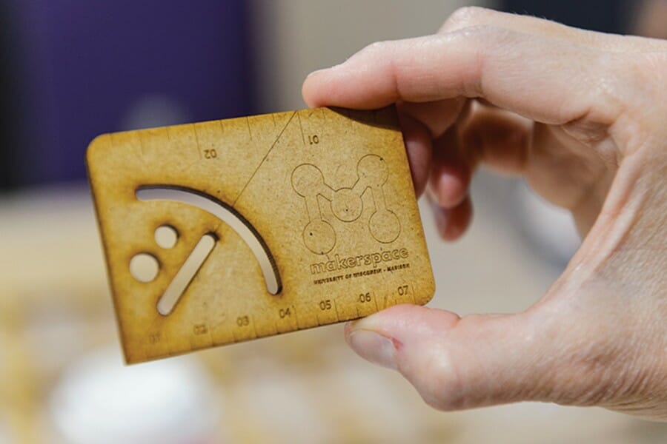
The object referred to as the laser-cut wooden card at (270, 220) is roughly 0.074 metres long.
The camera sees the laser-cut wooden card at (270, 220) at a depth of 0.273 metres.
